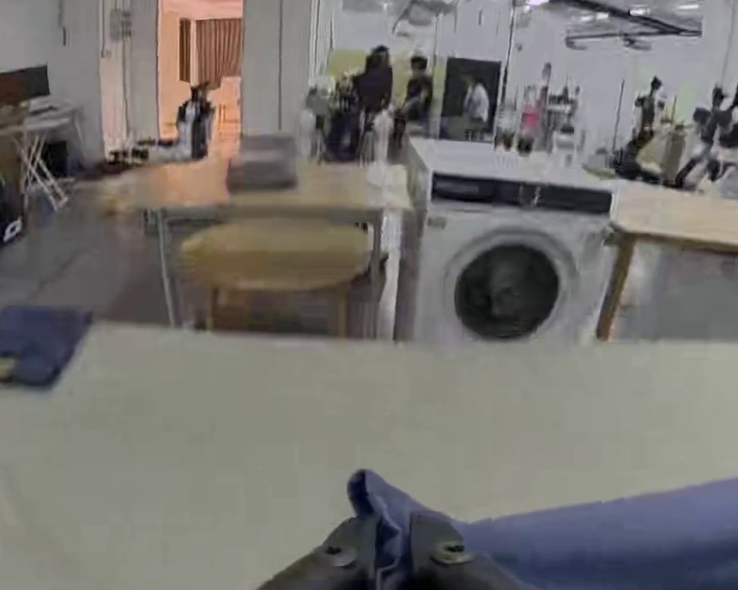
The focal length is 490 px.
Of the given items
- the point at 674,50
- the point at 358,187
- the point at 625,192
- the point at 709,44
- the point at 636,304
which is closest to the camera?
the point at 358,187

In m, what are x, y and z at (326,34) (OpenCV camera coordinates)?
(-0.616, -3.684, 6.291)

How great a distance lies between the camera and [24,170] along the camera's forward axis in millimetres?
3576

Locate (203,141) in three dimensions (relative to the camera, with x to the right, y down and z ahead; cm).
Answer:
(-117.0, -108.5, 323.7)

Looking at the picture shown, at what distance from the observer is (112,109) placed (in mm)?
5074

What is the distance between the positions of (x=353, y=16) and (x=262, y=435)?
24.314ft

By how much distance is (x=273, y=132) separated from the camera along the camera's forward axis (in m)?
5.869

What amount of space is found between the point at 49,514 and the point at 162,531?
172 mm

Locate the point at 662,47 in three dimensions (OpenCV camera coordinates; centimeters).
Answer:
(459.2, -394.8, 617.3)

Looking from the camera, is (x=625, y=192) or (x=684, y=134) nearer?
(x=625, y=192)

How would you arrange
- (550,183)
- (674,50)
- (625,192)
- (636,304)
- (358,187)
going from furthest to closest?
(674,50) > (636,304) > (625,192) > (358,187) > (550,183)

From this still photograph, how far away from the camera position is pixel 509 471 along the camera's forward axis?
0.697 m

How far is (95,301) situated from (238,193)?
4.392ft

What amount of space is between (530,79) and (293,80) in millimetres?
3640

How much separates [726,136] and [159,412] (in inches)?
181.56

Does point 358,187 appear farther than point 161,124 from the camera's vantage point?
No

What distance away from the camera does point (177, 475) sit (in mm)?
641

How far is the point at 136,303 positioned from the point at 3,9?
4.146 m

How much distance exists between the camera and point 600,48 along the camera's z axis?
642.5cm

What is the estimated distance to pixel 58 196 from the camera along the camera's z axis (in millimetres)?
3826

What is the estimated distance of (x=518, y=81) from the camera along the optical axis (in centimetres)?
678.4

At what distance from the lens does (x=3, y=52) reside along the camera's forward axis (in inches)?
146.60

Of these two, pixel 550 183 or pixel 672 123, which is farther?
pixel 672 123
